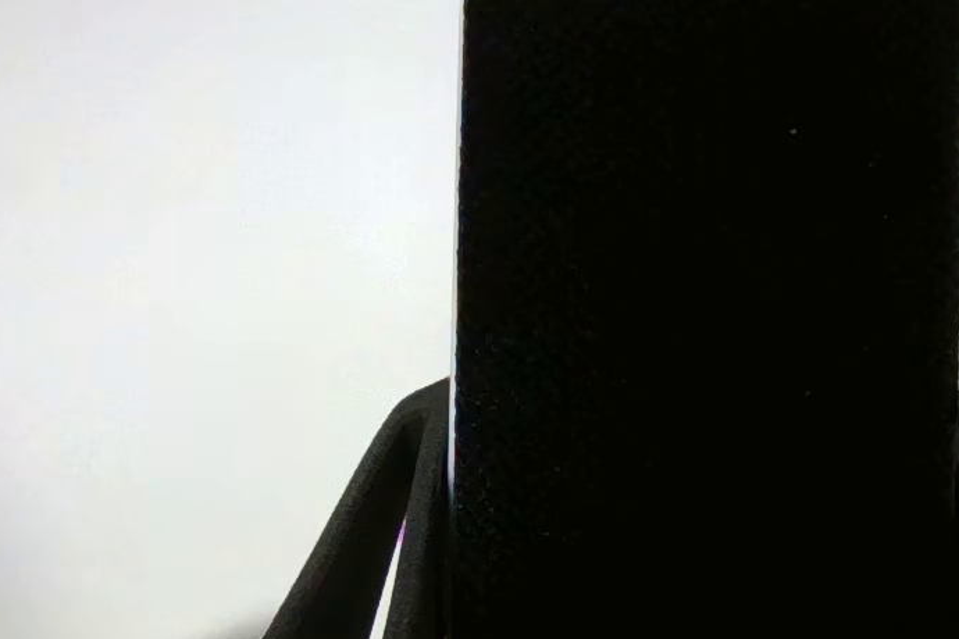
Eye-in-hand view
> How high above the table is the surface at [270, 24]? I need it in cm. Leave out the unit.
0.0
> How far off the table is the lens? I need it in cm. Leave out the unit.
25.4
